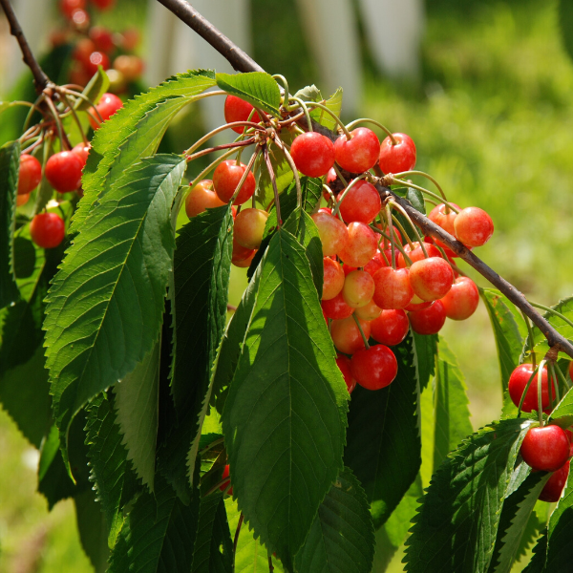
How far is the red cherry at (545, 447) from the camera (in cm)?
159.2
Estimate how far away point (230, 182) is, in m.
1.603
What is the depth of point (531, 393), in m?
1.632
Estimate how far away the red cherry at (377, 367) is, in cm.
162.2
